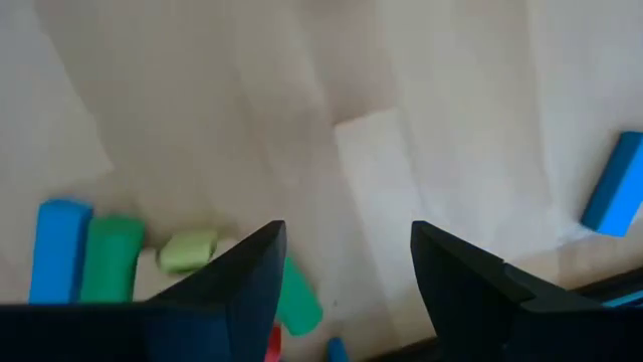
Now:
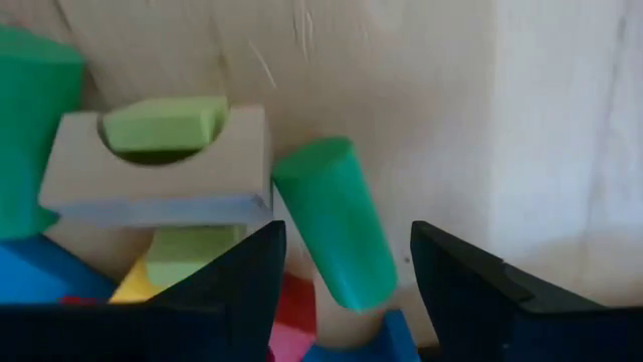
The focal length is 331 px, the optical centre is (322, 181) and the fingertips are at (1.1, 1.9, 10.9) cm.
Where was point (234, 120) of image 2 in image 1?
[221, 247]
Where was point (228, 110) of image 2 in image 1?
[217, 240]
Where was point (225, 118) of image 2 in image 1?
[216, 245]
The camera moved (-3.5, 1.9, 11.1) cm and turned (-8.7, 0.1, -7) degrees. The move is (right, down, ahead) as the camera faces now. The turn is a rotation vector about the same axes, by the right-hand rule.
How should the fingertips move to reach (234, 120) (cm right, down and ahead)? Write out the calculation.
Same point in image 1: (221, 247)
Lens distortion: small
Corrected for the turn = (221, 247) rotated by (8.7, -0.1, 7) degrees = (218, 183)
Parallax in y = 183 - 120 = 63 px
Pixels from centre = 183 - 181 = 2 px
Depth = (focal length × move down - pixels from centre × move ahead) / parallax = (331 × 1.9 - 2 × 11.1) / 63 = (628.9 - 22.2) / 63 = 606.7 / 63 = 9.6 cm
Right of the camera = (x - centre x) × depth / focal length = (234 - 322) × 9.6 / 331 = -2.6 cm
Down from the camera = (y - centre y) × depth / focal length = (120 - 181) × 9.6 / 331 = -1.8 cm
Offset = (right, down, depth) - fingertips = (-2.6, -1.8, 9.6) - (1.1, 1.9, 10.9) = (-3.7, -3.7, -1.3) cm
Would the fingertips close on that exact spot? no
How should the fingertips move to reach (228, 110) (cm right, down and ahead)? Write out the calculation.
Same point in image 1: (217, 240)
Lens distortion: small
Corrected for the turn = (217, 240) rotated by (8.7, -0.1, 7) degrees = (214, 176)
Parallax in y = 176 - 110 = 66 px
Pixels from centre = 176 - 181 = -5 px
Depth = (focal length × move down - pixels from centre × move ahead) / parallax = (331 × 1.9 - (-5) × 11.1) / 66 = (628.9 - (-55.5)) / 66 = 684.4 / 66 = 10.4 cm
Right of the camera = (x - centre x) × depth / focal length = (228 - 322) × 10.4 / 331 = -3.0 cm
Down from the camera = (y - centre y) × depth / focal length = (110 - 181) × 10.4 / 331 = -2.2 cm
Offset = (right, down, depth) - fingertips = (-3.0, -2.2, 10.4) - (1.1, 1.9, 10.9) = (-4.1, -4.1, -0.5) cm
Would the fingertips close on that exact spot? no
